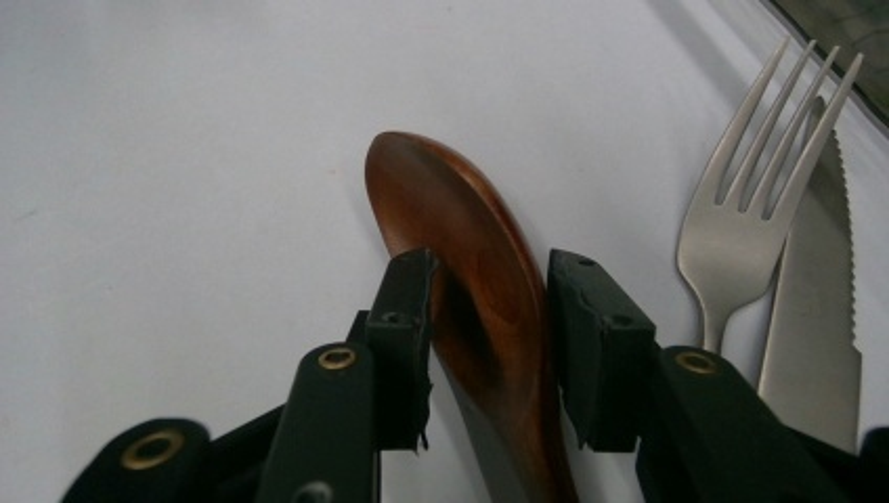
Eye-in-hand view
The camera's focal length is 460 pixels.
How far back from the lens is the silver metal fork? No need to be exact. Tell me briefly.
Looks like 4 in.
